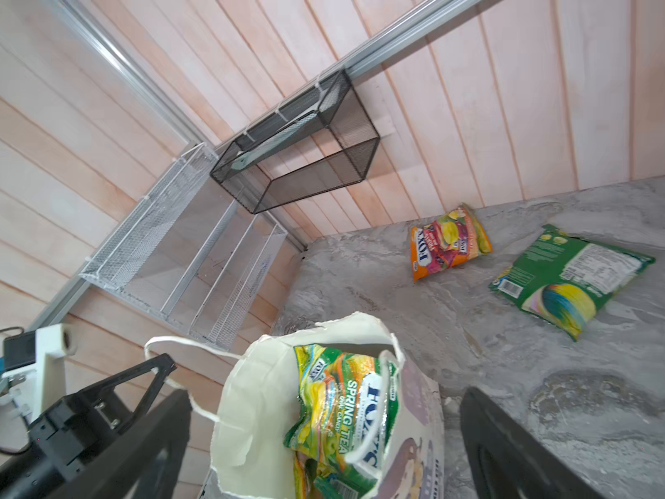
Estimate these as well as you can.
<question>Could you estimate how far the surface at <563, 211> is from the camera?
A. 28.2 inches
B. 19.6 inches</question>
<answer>B.</answer>
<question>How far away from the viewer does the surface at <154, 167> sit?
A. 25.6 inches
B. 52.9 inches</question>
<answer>A.</answer>
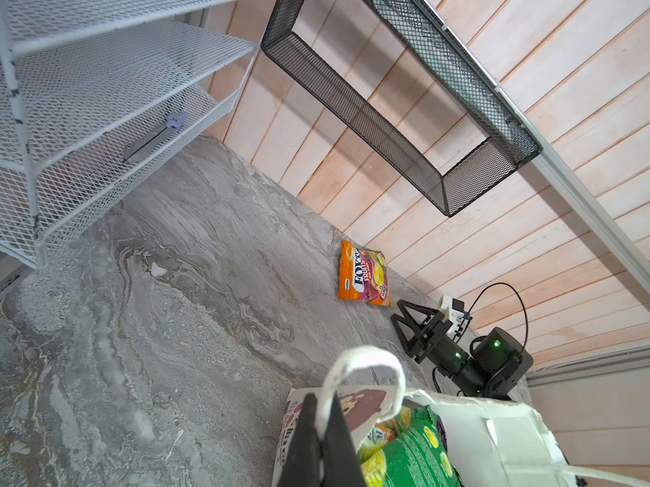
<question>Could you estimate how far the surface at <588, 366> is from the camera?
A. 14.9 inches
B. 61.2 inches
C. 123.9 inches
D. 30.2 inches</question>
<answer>D.</answer>
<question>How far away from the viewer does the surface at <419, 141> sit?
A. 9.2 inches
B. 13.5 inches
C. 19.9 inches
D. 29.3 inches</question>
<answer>C.</answer>
